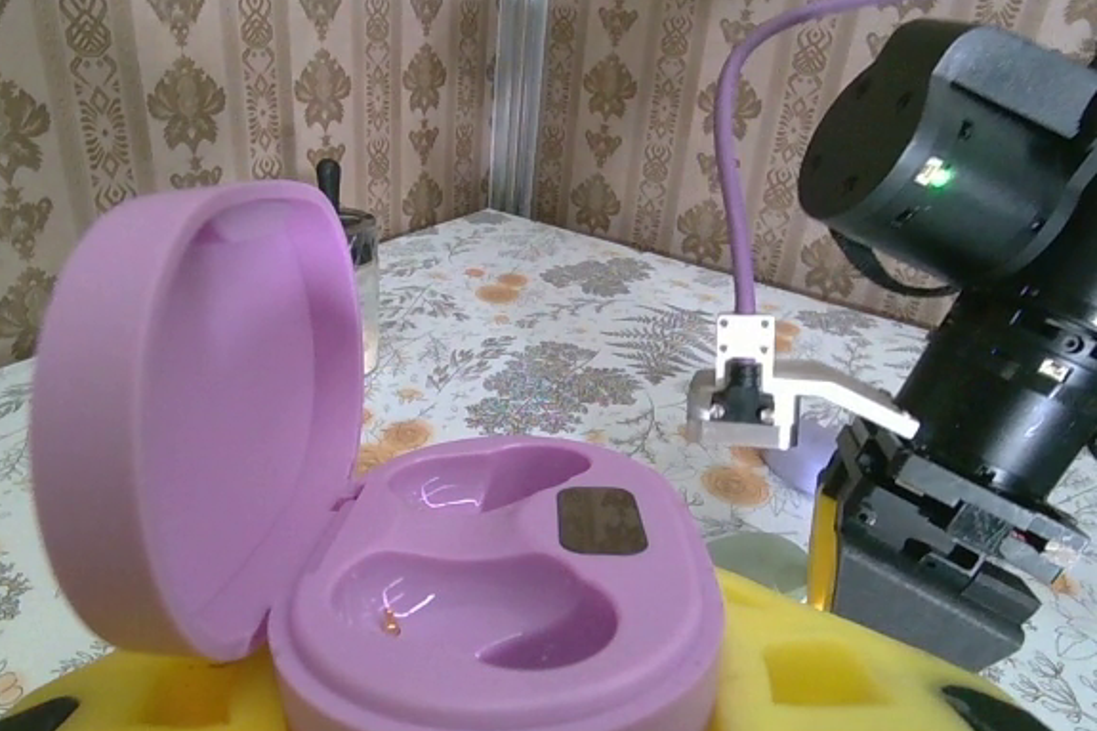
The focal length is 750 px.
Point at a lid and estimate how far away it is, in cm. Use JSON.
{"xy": [201, 375], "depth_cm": 7.3}
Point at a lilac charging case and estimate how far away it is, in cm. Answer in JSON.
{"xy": [489, 613], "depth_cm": 6.9}
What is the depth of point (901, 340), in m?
0.648
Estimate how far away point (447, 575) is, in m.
0.071
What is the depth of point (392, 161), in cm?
79.4
